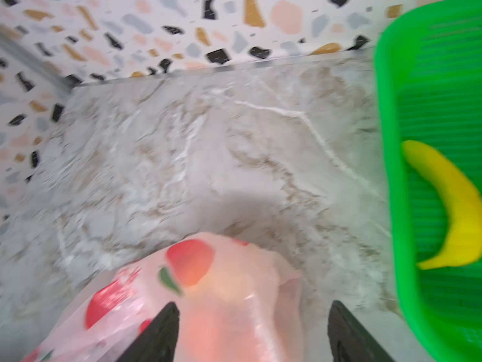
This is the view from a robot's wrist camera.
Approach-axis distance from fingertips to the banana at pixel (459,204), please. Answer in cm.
14.7
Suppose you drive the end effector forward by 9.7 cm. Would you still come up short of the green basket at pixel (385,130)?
Yes
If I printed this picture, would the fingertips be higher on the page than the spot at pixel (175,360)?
Yes
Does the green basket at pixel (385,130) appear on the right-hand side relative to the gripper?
Yes
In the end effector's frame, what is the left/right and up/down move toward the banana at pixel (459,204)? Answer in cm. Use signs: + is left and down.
-23.3, 3.8
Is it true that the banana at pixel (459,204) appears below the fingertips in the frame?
No
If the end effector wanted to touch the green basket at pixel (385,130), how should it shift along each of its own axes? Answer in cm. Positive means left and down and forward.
-14.5, -3.4, 17.3
